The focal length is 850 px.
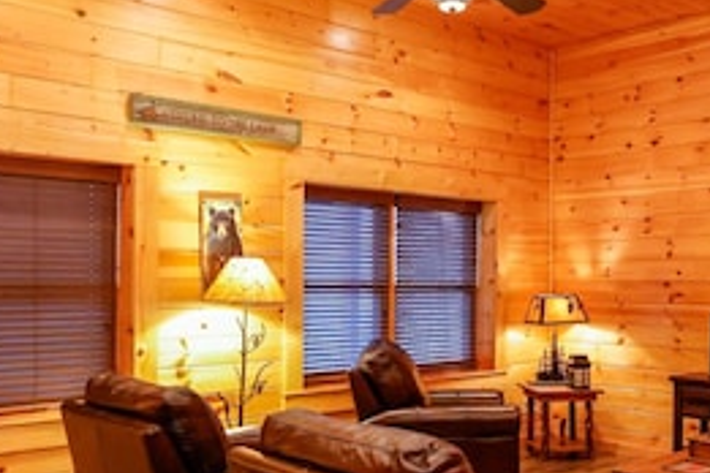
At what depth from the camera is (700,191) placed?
6.19 metres

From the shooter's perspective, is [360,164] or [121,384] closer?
[121,384]

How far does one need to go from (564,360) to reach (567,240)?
999mm

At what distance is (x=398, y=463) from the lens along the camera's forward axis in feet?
6.44

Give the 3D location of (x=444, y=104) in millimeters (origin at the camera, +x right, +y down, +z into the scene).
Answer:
(684, -946, 6523)

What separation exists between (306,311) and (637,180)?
9.14 feet

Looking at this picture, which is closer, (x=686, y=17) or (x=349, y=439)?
(x=349, y=439)

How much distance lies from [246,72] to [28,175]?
4.72ft

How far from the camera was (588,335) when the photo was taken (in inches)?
270

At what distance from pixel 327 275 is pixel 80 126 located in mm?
1981

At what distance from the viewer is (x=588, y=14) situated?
6419 millimetres

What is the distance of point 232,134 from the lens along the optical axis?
5282 mm

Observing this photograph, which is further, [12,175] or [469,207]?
[469,207]

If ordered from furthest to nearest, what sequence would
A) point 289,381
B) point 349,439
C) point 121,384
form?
point 289,381
point 121,384
point 349,439

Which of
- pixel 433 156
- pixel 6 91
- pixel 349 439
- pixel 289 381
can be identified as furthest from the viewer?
pixel 433 156

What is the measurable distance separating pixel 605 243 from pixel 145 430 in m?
4.74

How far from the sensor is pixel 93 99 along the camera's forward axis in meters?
4.81

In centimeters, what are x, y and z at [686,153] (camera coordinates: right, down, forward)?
(246, -60, 630)

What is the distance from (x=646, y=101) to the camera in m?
6.60

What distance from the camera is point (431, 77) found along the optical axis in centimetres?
645

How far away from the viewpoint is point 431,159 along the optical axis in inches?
253

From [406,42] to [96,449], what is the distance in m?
3.99

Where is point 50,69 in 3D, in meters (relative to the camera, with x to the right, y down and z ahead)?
(-1.54, -0.82, 4.68)
